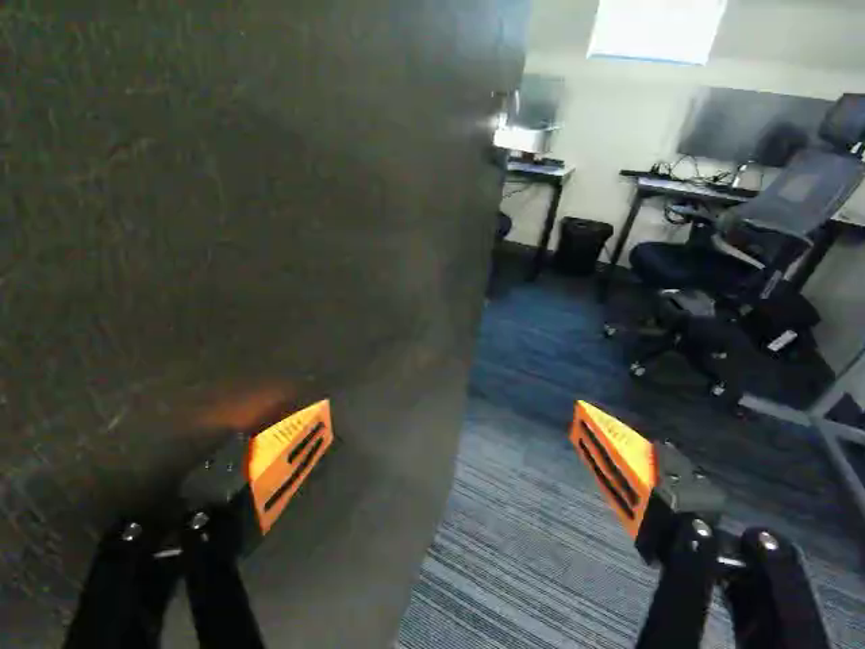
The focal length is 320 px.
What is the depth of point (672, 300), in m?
1.52
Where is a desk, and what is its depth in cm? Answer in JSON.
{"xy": [683, 187], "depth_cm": 198.8}
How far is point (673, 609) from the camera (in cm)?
8.1
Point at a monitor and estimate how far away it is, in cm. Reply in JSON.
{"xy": [729, 130], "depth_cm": 192.6}
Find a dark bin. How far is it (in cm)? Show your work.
Location: (583, 244)
Edge pixels: (577, 276), (588, 219)
Size in pixels = sqrt((588 - 577)^2 + (276 - 219)^2) = 58 px
Physical size ≈ 45.0 cm
Depth = focal length * physical size / size in pixels = 320 * 45.0 / 58 = 248.3 cm
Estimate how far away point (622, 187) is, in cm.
243.1
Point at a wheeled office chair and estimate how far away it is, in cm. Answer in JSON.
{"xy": [744, 244], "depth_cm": 143.7}
